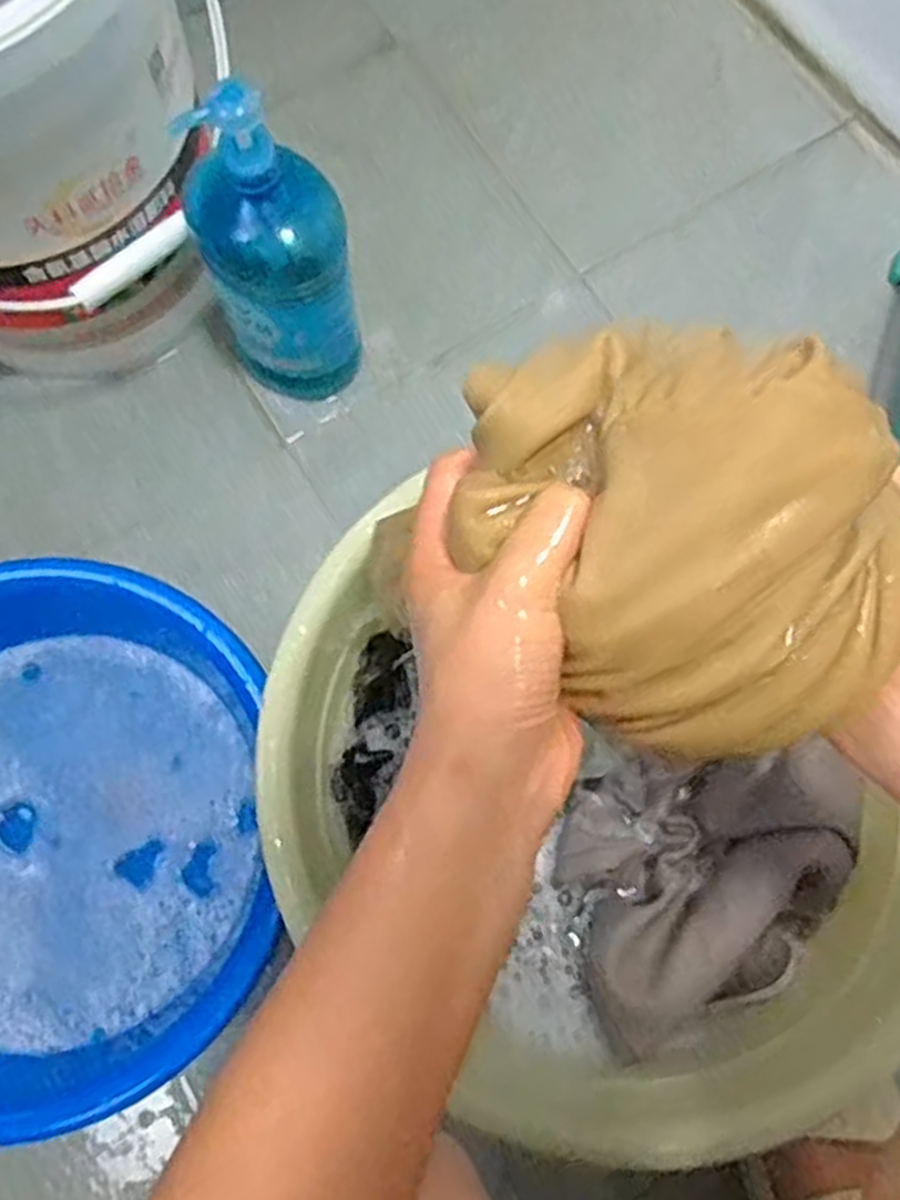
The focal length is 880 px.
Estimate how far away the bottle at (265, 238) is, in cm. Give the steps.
Opposite edges: (216, 85), (335, 396)
Actual size ≈ 23.2 cm
Size in pixels = √((335 - 216)² + (396 - 85)²) = 333 px
Depth = focal length · actual size / size in pixels = 880 · 23.2 / 333 = 61.3 cm
